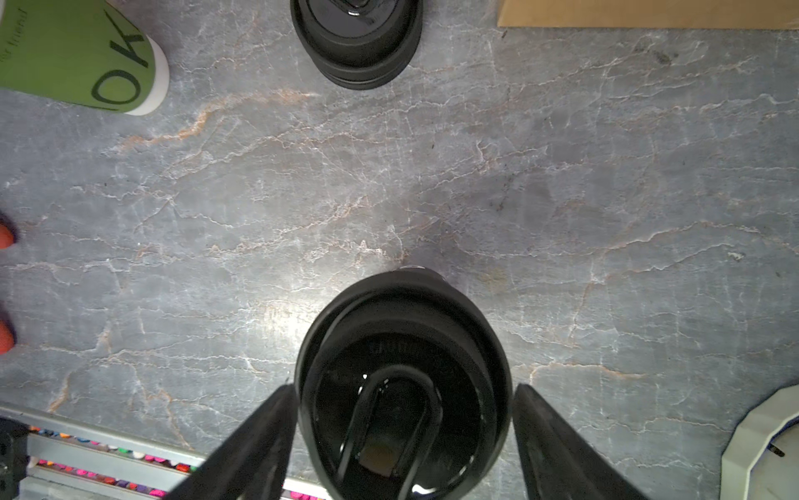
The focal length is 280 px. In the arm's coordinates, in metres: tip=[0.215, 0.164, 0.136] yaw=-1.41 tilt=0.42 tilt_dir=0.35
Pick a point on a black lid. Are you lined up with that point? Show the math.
Black lid: pixel (359, 37)
Spot straight below the gripper: (417, 304)
Error right in the image ≈ -0.036 m
Error up in the image ≈ 0.167 m
Image right, in the arm's axes = (cos(yaw), sin(yaw)) = (cos(-1.41), sin(-1.41)) = (0.160, -0.987)
Image up, in the arm's axes = (-sin(yaw), cos(yaw)) = (0.987, 0.160)
Move = error right · image right + error up · image up = -0.036 · (0.160, -0.987) + 0.167 · (0.987, 0.160) = (0.159, 0.062) m
Target = tip + move = (0.215, 0.164) + (0.159, 0.062) = (0.374, 0.226) m
Distance to move = √(0.159² + 0.062²) = 0.171 m
Lined up (within 0.02 m)? 0.171 ≥ 0.02, so no
